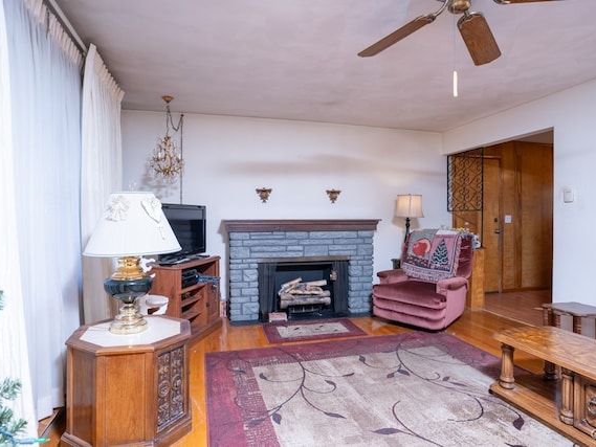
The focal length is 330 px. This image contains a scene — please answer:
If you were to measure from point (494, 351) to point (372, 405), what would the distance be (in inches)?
61.4

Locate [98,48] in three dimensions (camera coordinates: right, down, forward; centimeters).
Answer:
(-147, -129, 245)

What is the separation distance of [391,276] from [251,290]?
5.48 feet

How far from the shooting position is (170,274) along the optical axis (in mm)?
3100

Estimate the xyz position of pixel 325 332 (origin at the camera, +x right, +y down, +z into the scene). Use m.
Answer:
(0.29, 1.16, 3.56)

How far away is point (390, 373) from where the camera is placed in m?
2.61

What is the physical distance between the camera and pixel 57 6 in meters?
1.95

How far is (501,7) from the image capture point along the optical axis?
1.94m

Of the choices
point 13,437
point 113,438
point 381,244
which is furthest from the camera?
point 381,244

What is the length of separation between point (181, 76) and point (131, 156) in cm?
141

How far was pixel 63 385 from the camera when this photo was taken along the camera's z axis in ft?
6.75

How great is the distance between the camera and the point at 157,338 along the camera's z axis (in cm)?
177

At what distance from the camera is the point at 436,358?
9.42 feet

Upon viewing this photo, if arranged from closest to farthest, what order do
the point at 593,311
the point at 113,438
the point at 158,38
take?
1. the point at 113,438
2. the point at 158,38
3. the point at 593,311

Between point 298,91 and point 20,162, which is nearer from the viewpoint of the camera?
point 20,162

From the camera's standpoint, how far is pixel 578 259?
317cm

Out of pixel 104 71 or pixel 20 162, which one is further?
pixel 104 71

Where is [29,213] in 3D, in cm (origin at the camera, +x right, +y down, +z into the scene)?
(-142, -5, 175)

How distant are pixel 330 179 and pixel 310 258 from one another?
114 cm

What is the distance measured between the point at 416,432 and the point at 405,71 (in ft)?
8.74

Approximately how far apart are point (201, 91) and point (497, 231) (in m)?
4.74

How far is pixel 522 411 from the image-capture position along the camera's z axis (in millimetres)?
2088
